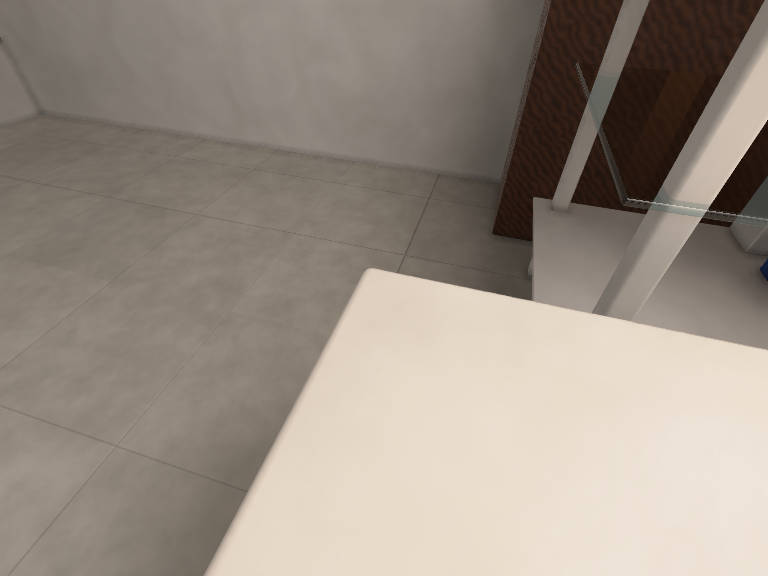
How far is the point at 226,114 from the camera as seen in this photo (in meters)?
2.755

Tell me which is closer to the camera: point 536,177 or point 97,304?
point 97,304

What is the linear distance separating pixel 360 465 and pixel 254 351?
3.838 ft

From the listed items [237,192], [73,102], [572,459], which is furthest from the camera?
[73,102]

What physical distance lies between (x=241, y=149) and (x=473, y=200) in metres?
1.723

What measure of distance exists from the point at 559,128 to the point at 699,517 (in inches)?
64.46

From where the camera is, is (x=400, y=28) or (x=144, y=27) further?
(x=144, y=27)

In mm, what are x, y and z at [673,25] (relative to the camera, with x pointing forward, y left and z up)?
(1332, -1005, 911)

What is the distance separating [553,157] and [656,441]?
1592 mm

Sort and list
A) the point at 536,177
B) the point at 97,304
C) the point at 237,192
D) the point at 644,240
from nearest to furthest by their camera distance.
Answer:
the point at 644,240 < the point at 97,304 < the point at 536,177 < the point at 237,192

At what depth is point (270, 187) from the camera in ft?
7.842

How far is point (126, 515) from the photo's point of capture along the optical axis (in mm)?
1025

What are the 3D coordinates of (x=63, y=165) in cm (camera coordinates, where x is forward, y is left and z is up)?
(254.3, 212.4, 81.2)

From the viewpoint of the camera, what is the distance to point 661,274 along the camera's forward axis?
69.0 cm

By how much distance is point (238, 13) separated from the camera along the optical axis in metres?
2.299

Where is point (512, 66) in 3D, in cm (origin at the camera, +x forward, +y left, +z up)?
(207.7, -69.6, 119.9)

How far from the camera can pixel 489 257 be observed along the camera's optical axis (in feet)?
6.270

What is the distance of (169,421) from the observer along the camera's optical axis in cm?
122.6

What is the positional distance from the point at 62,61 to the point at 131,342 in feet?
9.055

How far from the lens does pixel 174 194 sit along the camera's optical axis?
7.534 ft

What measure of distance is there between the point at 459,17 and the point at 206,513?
2.406 metres

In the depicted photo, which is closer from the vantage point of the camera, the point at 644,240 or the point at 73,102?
the point at 644,240

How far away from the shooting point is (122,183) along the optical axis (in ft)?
7.812
